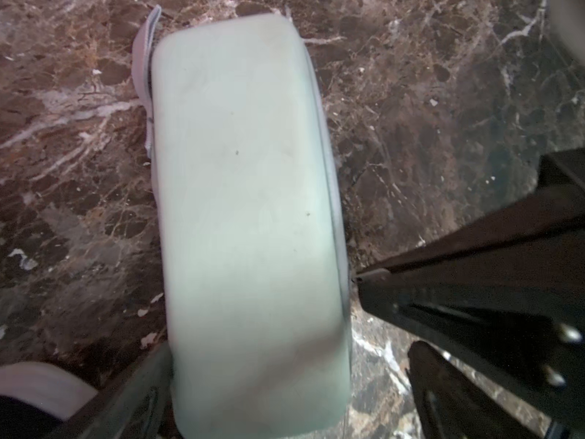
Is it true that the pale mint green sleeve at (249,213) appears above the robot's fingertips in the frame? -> Yep.
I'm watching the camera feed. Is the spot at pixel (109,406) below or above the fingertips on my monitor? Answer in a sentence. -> In the camera image, the spot at pixel (109,406) is below the fingertips.
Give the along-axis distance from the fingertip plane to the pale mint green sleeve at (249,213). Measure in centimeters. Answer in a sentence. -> Counting only the direction the gripper points, the pale mint green sleeve at (249,213) is ahead of the jaw tips by 2.6 centimeters.
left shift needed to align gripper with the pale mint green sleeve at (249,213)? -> Yep
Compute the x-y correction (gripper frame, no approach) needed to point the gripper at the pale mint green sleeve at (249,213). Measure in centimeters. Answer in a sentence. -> The alignment correction needed for the pale mint green sleeve at (249,213) in the gripper's frame is 1.5 centimeters left and 4.3 centimeters up.
